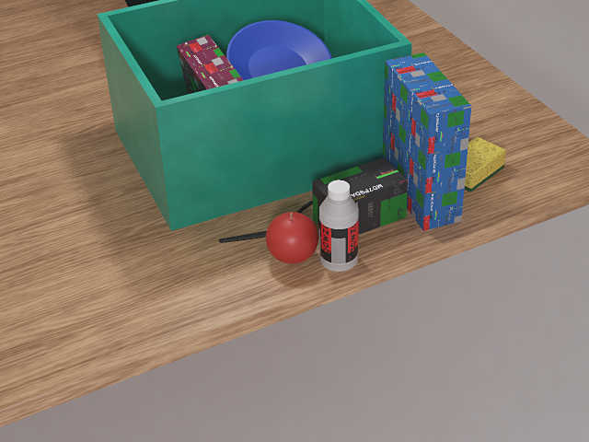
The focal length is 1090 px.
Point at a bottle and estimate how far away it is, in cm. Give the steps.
Pixel: (339, 228)
Edge pixels: (319, 226), (357, 226)
Size in the image = 357 - 319 = 38 px
True size ≈ 5.3 cm
Depth = focal length · true size / size in the image = 1090 · 5.3 / 38 = 152.0 cm
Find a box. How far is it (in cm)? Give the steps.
Pixel: (369, 193)
Edge pixels: (350, 168), (370, 230)
Size in the image = √((370 - 350)² + (230 - 168)²) = 65 px
True size ≈ 9.6 cm
Depth = focal length · true size / size in the image = 1090 · 9.6 / 65 = 161.0 cm
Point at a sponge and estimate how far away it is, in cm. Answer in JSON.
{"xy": [482, 162], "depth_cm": 170.0}
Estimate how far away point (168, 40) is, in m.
1.788
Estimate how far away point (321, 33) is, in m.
1.904
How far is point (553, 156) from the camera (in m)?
1.768
